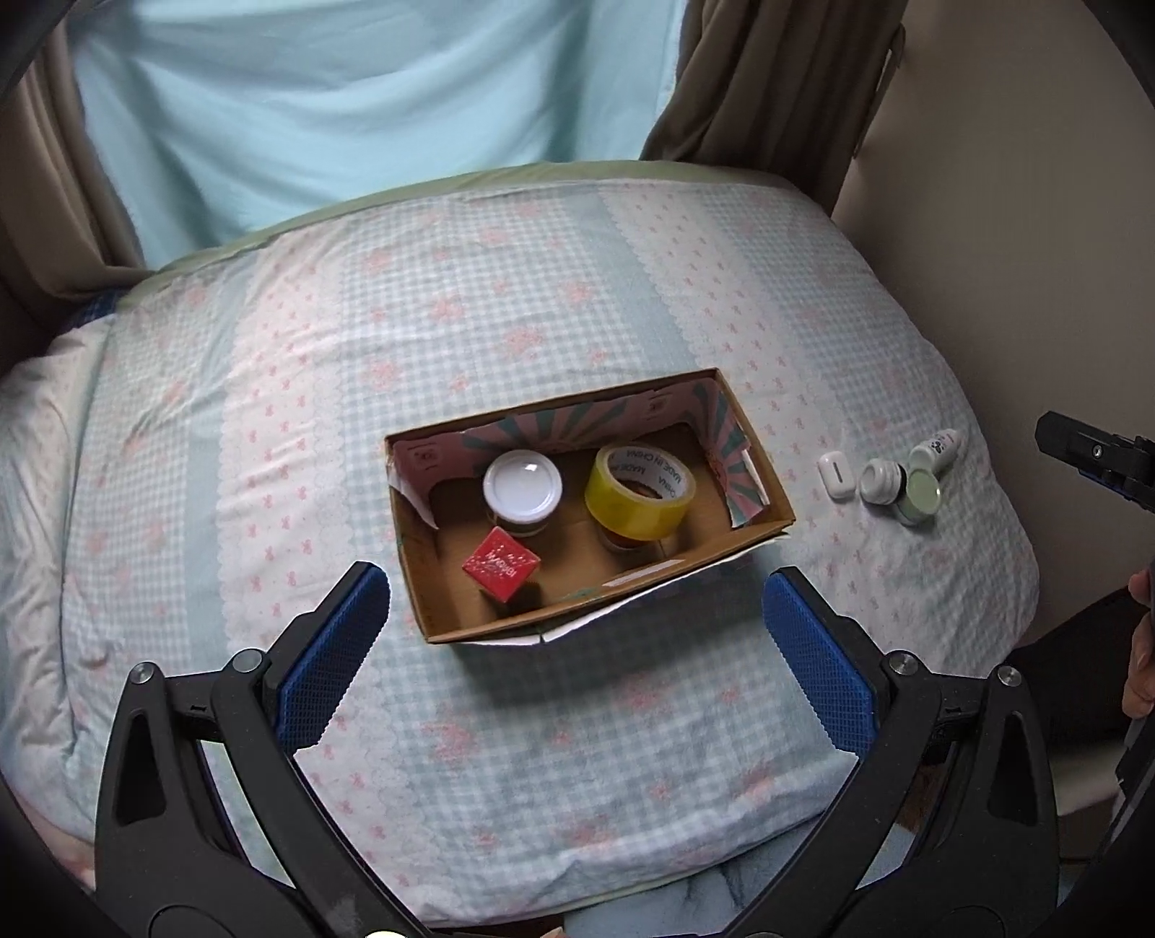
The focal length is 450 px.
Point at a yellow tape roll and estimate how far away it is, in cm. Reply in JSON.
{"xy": [635, 516], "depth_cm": 37.4}
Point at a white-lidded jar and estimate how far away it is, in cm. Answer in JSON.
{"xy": [523, 480], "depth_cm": 39.4}
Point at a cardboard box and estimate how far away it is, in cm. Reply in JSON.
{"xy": [691, 415], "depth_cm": 47.7}
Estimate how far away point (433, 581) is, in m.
0.352
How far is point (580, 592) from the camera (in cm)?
37.2
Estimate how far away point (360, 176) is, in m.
0.759
